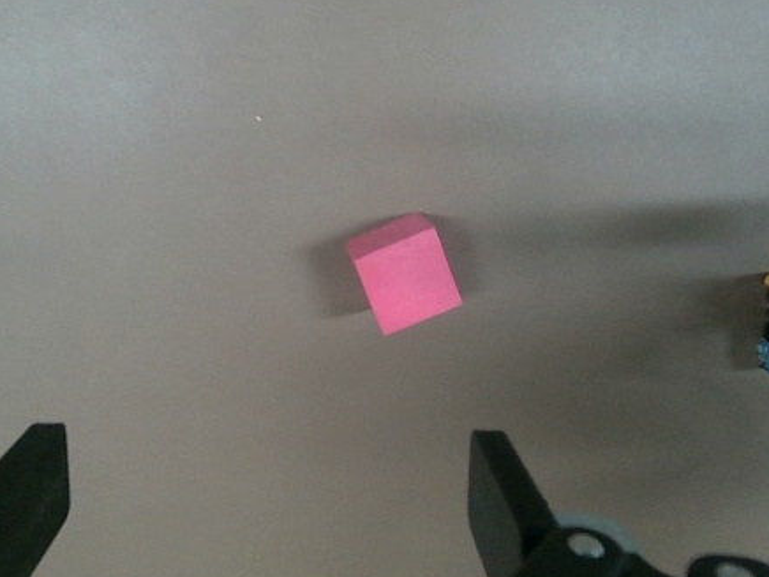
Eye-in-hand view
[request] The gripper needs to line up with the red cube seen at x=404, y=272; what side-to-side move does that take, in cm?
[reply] right 7.3 cm
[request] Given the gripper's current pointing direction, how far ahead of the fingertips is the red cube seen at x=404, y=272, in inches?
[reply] 12.0 in
